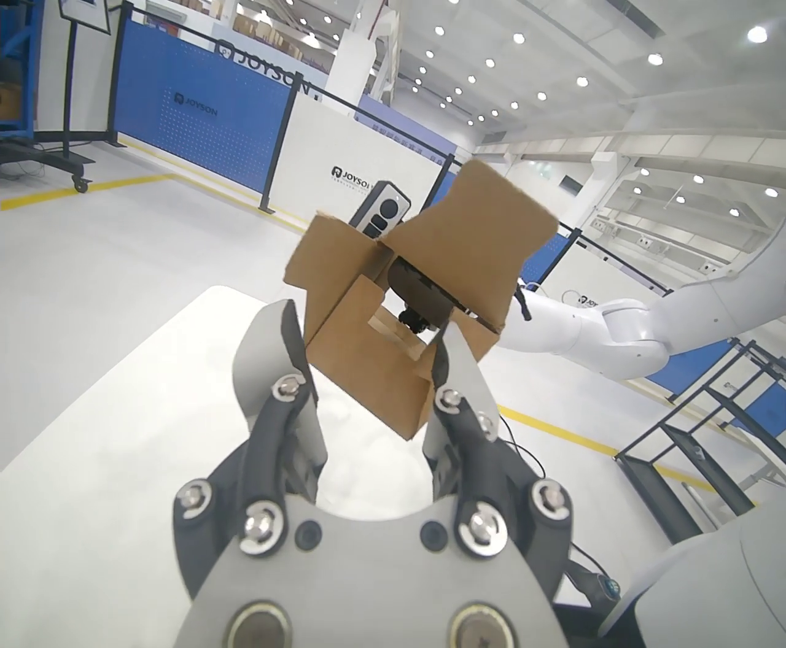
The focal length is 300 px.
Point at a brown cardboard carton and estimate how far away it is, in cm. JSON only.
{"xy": [473, 242], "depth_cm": 12.0}
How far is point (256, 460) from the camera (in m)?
0.067
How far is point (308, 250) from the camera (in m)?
0.128
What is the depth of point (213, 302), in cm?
52.3
